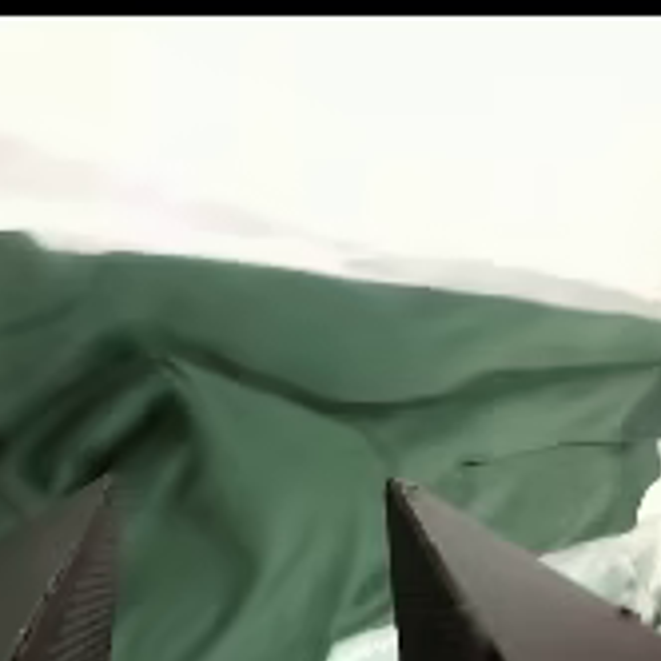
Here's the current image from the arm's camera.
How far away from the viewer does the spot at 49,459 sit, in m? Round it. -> about 0.25 m
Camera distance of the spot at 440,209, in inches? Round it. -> about 14 in
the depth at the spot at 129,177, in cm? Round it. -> about 24 cm
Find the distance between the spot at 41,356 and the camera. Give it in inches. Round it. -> about 10 in
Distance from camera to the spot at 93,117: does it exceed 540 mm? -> no
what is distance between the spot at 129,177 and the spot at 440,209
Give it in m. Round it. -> about 0.15 m
